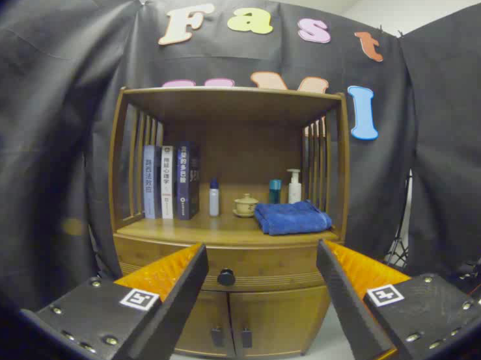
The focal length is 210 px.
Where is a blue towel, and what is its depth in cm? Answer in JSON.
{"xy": [286, 219], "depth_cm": 49.5}
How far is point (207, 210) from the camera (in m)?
0.744
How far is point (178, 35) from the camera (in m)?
0.830
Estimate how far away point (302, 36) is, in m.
0.904
